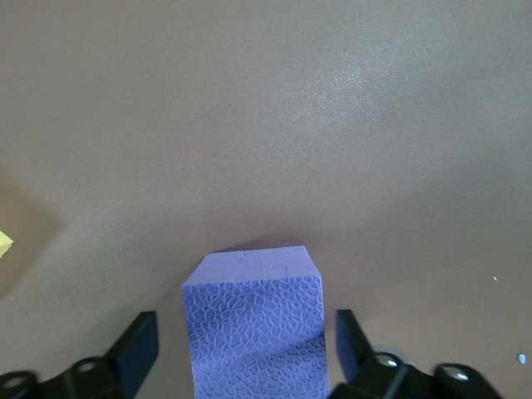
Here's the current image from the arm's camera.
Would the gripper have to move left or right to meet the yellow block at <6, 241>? Left.
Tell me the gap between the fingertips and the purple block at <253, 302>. 33 mm.
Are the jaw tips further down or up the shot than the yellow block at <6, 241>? Down.
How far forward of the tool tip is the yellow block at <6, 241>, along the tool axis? 32 mm.
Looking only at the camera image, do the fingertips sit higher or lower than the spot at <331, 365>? Higher.
